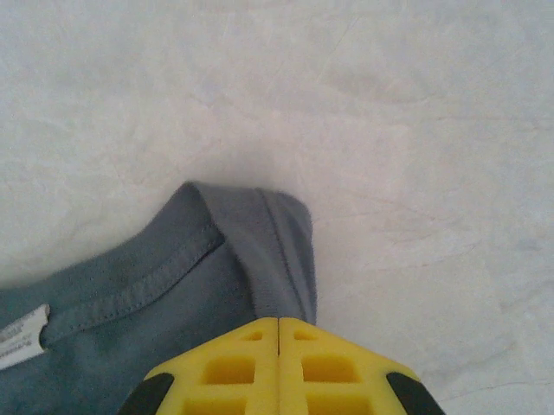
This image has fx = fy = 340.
Q1. please estimate depth for the shirt near x=173, y=294
Report lengths in inches.
A1. 5.7 in

Q2. Give the depth of the white label near x=19, y=333 relative to the camera. Report lengths in inches.
A2. 5.2 in

Q3. Give me the range from the camera to the surface at x=19, y=39. Report lengths in inches.
A3. 5.5 in

Q4. Is the surface at x=209, y=105 nearer than 8.8 in to the camera or not?
A4. yes

Q5. Looking at this photo, what's the depth of the surface at x=286, y=324 in inches?
A5. 3.4 in

Q6. Is the surface at x=481, y=298 more in the foreground than the surface at x=50, y=342?
A6. no

Q7. Work out how far the surface at x=122, y=106 is from the camera's viewpoint. Report lengths in inches.
A7. 5.7 in

